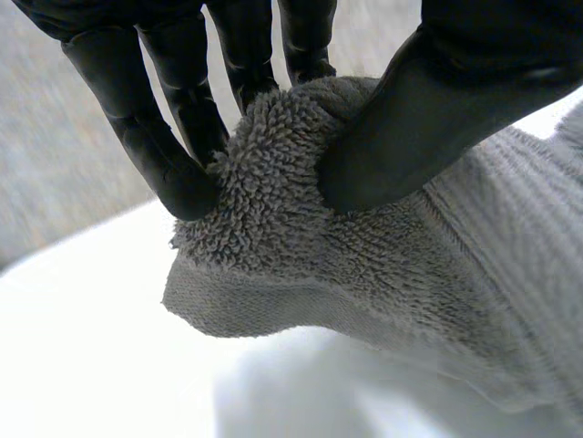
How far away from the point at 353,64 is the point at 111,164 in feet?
1.646

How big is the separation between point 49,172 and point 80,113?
116 mm

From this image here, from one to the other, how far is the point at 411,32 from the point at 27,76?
2.293 feet

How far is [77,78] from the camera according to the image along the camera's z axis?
568 millimetres

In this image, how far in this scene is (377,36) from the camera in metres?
0.712

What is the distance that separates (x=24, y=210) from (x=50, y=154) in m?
0.110

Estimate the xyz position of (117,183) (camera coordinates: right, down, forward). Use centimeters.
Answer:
(-31.8, -7.0, 64.9)

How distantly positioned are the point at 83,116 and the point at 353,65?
20.00 inches

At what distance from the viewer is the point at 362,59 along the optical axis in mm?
719

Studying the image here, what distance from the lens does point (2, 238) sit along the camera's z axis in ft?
2.023

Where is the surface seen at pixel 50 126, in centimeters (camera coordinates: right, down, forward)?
(-39.6, -15.7, 58.1)

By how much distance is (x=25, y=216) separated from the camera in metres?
0.617

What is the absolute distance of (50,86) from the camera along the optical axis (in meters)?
0.560

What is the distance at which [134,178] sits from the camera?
65.5 cm

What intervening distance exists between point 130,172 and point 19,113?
18.3 centimetres

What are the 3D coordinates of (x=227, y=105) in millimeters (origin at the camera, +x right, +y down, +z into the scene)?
(-121, -217, 665)

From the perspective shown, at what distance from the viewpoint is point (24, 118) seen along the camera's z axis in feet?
1.851

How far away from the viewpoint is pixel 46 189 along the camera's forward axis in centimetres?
61.2
